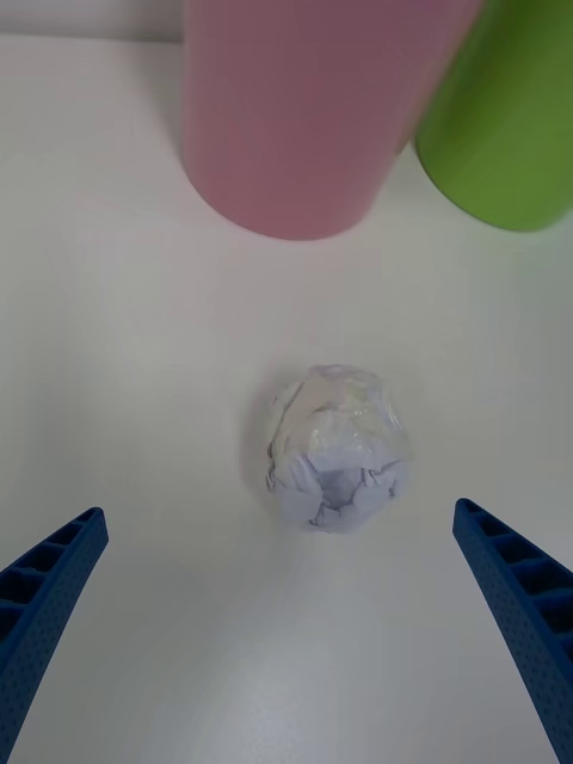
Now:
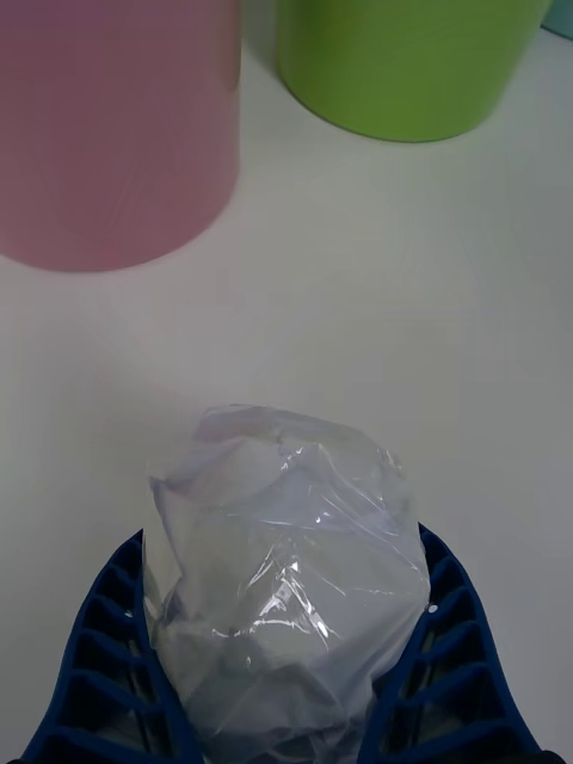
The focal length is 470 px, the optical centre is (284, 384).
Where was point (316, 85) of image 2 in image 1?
[445, 168]
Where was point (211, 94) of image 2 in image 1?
[392, 159]
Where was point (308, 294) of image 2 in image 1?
[401, 302]
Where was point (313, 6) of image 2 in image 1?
[462, 121]
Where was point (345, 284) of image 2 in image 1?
[427, 304]
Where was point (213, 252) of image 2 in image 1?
[346, 254]
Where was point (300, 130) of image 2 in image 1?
[422, 194]
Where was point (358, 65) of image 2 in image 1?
[479, 166]
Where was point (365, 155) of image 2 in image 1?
[462, 226]
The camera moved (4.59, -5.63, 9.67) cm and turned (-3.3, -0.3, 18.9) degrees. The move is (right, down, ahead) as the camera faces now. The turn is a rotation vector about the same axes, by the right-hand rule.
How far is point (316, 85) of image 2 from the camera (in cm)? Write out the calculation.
Match in image 1: (445, 168)
Lens distortion: small
Corrected for the turn = (445, 168) rotated by (3.3, 0.3, -18.9) degrees = (367, 92)
Shift in x = 367 - 316 = 51 px
Pixels from centre = 367 - 284 = 83 px
Depth = (focal length * move right - pixels from centre * move ahead) / shift = (470 * 4.59 - 83 * 9.67) / 51 = (2157.3 - 802.61) / 51 = 1354.69 / 51 = 26.6 cm
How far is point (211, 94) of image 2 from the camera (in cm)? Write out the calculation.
Match in image 1: (392, 159)
Lens distortion: small
Corrected for the turn = (392, 159) rotated by (3.3, 0.3, -18.9) degrees = (312, 101)
Shift in x = 312 - 211 = 101 px
Pixels from centre = 312 - 284 = 28 px
Depth = (focal length * move right - pixels from centre * move ahead) / shift = (470 * 4.59 - 28 * 9.67) / 101 = (2157.3 - 270.76) / 101 = 1886.54 / 101 = 18.7 cm
